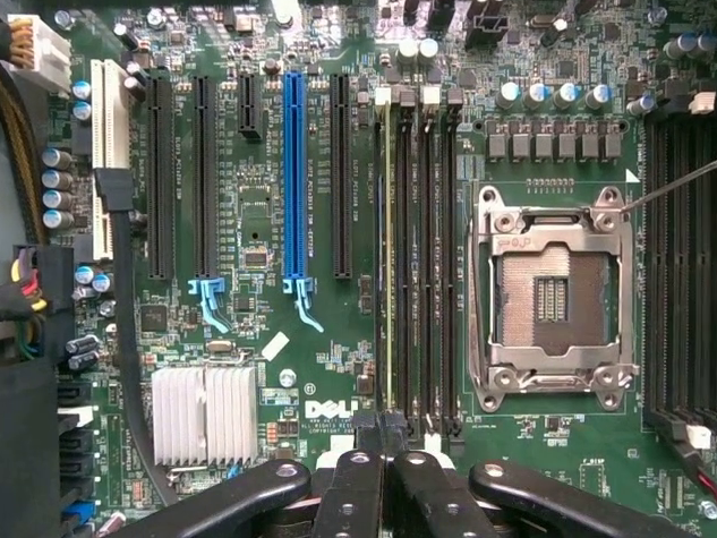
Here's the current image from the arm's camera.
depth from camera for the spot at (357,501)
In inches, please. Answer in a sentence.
The camera is separated from the spot at (357,501) by 3.5 in.

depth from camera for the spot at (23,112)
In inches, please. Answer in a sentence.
The camera is separated from the spot at (23,112) by 7.3 in.

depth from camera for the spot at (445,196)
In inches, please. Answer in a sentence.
The camera is separated from the spot at (445,196) by 7.9 in.

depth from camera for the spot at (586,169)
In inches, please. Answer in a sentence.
The camera is separated from the spot at (586,169) by 8.0 in.

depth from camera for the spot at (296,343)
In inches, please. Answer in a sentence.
The camera is separated from the spot at (296,343) by 8.0 in.

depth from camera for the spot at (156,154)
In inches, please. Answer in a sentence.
The camera is separated from the spot at (156,154) by 7.8 in.

